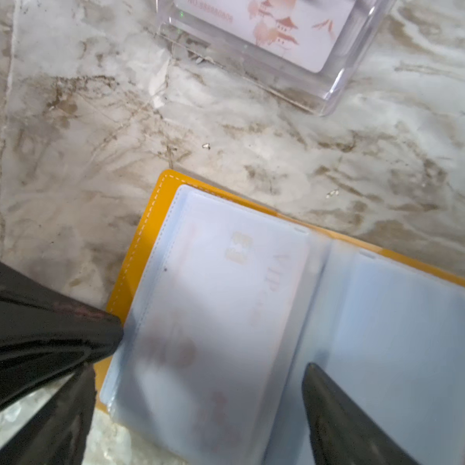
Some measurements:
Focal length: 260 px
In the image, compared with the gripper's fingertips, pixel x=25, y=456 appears lower.
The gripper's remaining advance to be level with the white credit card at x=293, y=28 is 80 mm.
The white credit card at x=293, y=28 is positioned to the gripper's right.
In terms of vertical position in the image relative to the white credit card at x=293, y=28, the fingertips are further down.
